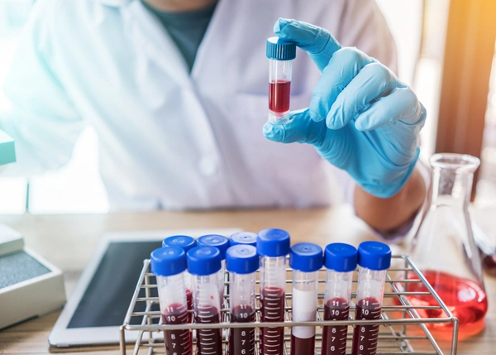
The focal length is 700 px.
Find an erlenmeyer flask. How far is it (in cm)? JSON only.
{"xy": [450, 247], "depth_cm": 54.7}
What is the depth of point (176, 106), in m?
0.764
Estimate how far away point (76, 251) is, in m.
0.643
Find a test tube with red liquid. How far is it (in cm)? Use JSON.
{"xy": [279, 78], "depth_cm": 48.2}
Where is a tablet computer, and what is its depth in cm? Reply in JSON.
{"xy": [111, 288], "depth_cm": 57.7}
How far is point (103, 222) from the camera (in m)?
0.708
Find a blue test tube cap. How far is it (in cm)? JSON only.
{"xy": [168, 261], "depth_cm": 42.4}
